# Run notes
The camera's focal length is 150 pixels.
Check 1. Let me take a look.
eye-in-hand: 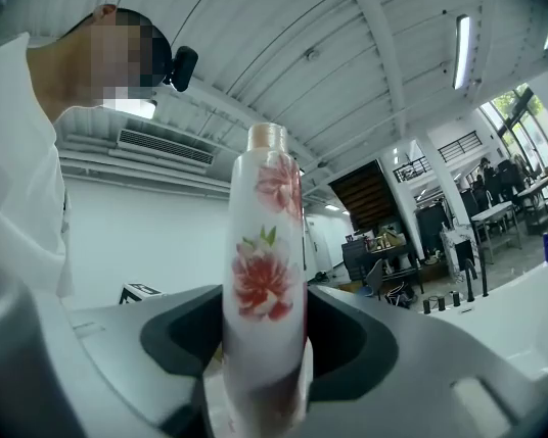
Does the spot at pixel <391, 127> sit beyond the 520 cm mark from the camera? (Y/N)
N

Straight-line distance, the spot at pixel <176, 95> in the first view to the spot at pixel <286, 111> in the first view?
134 cm

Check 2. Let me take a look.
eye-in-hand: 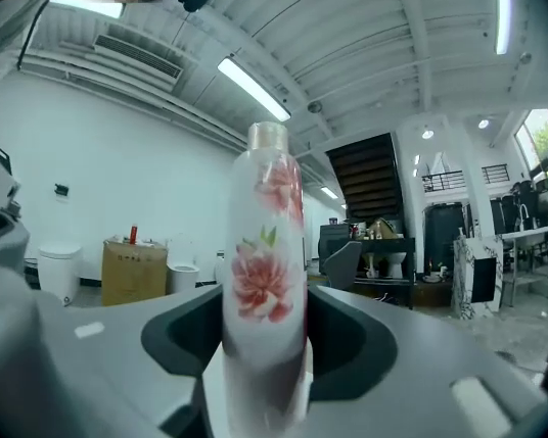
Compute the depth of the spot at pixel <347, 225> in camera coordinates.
238 cm

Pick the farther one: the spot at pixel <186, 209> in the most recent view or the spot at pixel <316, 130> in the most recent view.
the spot at pixel <316, 130> in the most recent view

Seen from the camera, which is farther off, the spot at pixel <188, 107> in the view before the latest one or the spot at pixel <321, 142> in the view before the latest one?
the spot at pixel <321, 142> in the view before the latest one

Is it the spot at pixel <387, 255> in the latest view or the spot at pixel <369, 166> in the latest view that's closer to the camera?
the spot at pixel <387, 255> in the latest view

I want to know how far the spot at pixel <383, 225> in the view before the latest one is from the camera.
349 cm

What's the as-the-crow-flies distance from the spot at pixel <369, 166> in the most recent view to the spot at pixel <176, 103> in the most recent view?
370 cm

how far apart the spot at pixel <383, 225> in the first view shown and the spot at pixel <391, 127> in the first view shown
233 cm

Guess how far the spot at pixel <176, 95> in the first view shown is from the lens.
117 cm

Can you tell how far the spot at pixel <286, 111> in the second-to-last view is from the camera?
176 cm

